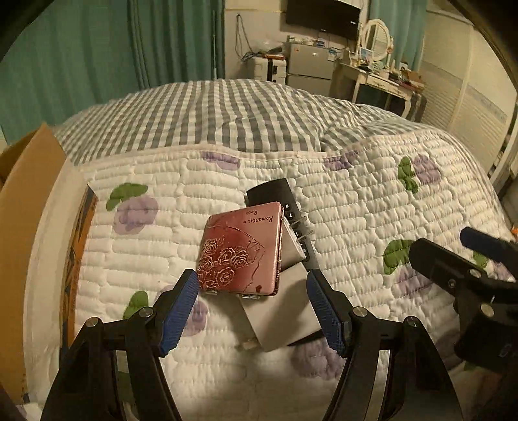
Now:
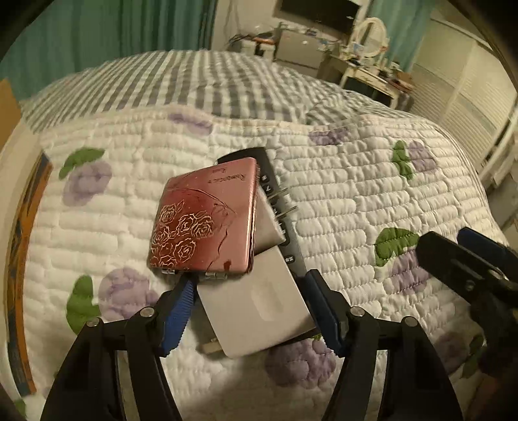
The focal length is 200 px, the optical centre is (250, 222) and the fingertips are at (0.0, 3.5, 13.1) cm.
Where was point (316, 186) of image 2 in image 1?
[331, 209]
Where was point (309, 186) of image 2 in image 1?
[325, 209]
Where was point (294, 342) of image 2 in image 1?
[314, 340]
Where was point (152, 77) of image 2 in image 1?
[179, 113]
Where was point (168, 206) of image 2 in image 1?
[210, 240]
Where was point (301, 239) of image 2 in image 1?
[319, 255]
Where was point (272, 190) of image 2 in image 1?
[294, 217]
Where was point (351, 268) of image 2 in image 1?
[362, 277]
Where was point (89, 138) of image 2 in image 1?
[131, 174]
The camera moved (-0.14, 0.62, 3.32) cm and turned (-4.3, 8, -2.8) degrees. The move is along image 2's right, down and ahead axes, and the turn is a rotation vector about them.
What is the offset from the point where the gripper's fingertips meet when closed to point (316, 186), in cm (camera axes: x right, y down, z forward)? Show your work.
Same point in image 1: (331, 209)
Lens distortion: too large to triangulate
Depth by eye ≈ 16.0 cm
Right of the camera ≈ 5.6 cm
Down from the camera ≈ -3.0 cm
Offset = (right, down, depth) − fingertips = (5.6, -3.0, 16.0) − (0.0, 3.5, 13.1) = (5.6, -6.5, 2.9) cm
Between the fingers? no
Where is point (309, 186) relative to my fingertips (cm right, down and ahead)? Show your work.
Same point in image 1: (325, 209)
Lens distortion: too large to triangulate
Depth by eye ≈ 16.1 cm
Right of the camera ≈ 5.0 cm
Down from the camera ≈ -3.0 cm
Offset = (right, down, depth) − fingertips = (5.0, -3.0, 16.1) − (0.0, 3.5, 13.1) = (5.0, -6.5, 3.0) cm
Between the fingers? no
